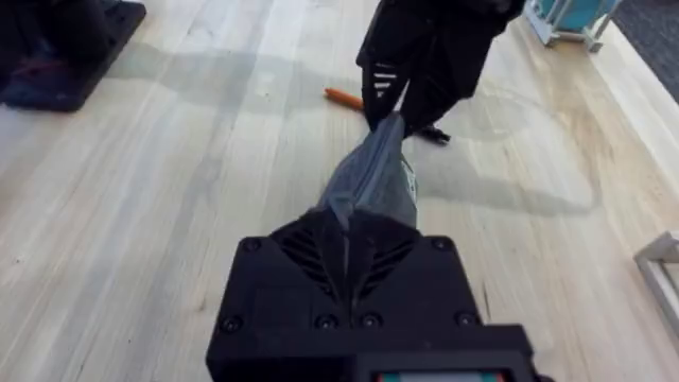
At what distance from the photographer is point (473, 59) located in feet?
0.907

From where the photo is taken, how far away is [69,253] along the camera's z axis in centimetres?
28.7

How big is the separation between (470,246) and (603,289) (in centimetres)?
11.0

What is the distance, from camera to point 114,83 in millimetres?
409

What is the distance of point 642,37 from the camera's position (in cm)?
255.1

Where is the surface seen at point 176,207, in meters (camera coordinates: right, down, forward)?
(-0.139, 0.018, 0.322)

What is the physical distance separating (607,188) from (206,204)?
38.6 cm

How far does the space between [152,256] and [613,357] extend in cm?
34.8

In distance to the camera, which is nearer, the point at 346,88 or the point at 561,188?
the point at 561,188

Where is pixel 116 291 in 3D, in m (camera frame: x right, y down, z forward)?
(-0.161, 0.075, 0.274)

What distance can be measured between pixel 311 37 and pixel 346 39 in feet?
0.151

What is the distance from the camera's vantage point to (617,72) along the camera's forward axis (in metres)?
0.534

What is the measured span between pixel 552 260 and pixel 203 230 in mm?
291

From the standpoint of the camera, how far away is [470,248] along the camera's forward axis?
32.7cm

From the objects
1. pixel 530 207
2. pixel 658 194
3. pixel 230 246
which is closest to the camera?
pixel 230 246

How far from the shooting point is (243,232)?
314 mm

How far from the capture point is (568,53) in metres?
0.551

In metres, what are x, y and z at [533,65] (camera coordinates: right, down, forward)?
(0.255, -0.162, 0.523)

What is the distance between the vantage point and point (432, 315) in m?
0.116

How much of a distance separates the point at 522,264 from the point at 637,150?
235mm

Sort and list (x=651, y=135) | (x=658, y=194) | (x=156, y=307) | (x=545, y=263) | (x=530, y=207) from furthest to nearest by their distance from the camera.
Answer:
1. (x=651, y=135)
2. (x=658, y=194)
3. (x=530, y=207)
4. (x=545, y=263)
5. (x=156, y=307)

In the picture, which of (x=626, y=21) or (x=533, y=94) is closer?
(x=533, y=94)

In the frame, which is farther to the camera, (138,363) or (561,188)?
(561,188)
